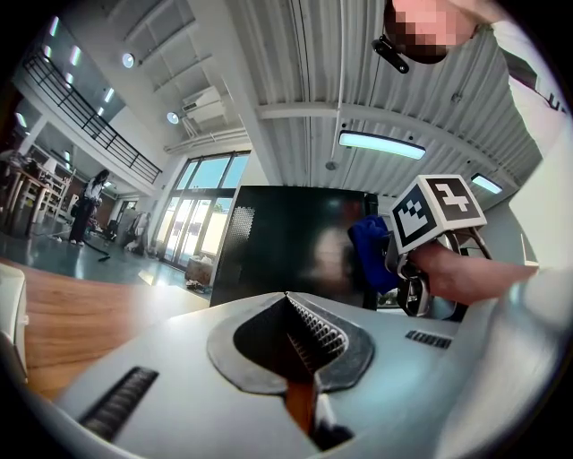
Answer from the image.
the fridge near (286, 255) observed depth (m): 0.30
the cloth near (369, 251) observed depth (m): 0.25
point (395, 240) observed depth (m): 0.15
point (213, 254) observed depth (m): 3.37
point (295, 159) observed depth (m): 2.36
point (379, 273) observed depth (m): 0.23
